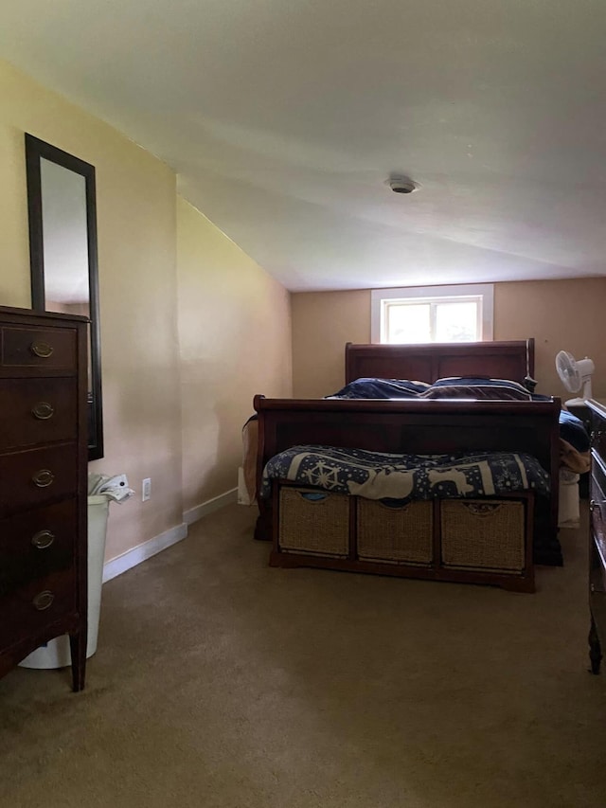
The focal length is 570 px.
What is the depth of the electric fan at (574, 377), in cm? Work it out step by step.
Edges: (567, 351), (567, 405)
True size ≈ 37.7 cm
Size in pixels = 405 − 351 = 54 px
Depth = focal length × true size / size in pixels = 570 × 37.7 / 54 = 397.9 cm
